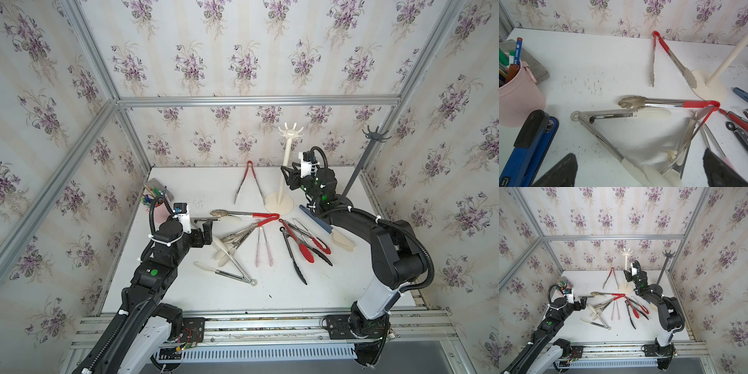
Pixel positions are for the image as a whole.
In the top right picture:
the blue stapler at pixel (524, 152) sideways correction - 19.2 centimeters to the left.
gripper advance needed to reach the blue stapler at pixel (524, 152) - 8.2 centimeters.
